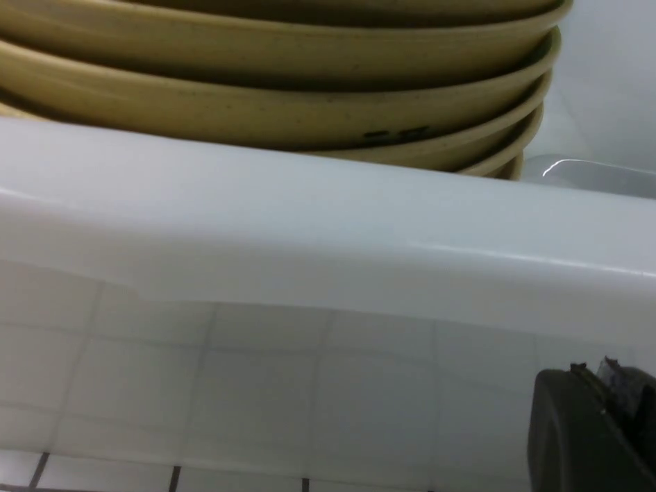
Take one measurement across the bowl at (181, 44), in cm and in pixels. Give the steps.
Real span ≈ 11.4 cm
Edges: (26, 45), (538, 45)
Span in pixels = 538 - 26 = 512 px
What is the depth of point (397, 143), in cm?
14.0
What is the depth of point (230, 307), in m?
0.123
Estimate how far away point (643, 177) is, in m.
0.373
